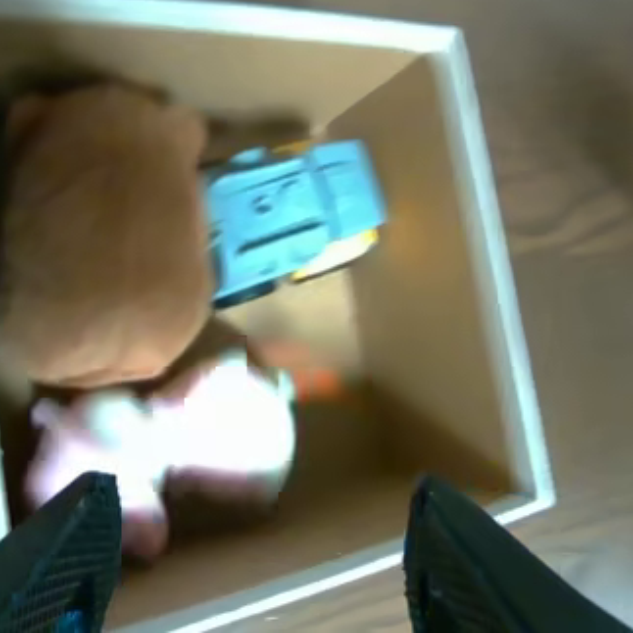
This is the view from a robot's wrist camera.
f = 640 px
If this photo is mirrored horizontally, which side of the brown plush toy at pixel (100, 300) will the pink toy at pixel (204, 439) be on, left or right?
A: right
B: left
B
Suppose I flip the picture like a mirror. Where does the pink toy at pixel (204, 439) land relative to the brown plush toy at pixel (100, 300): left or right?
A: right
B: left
B
